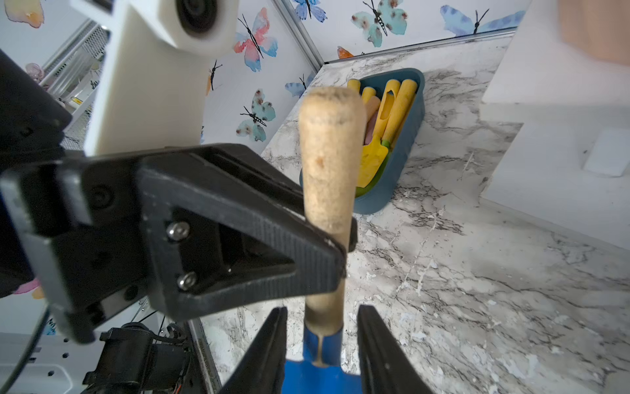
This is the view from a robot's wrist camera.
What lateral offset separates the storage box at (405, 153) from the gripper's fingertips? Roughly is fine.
14 centimeters to the right, more or less.
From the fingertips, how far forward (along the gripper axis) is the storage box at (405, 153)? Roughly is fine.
27 centimeters or so.
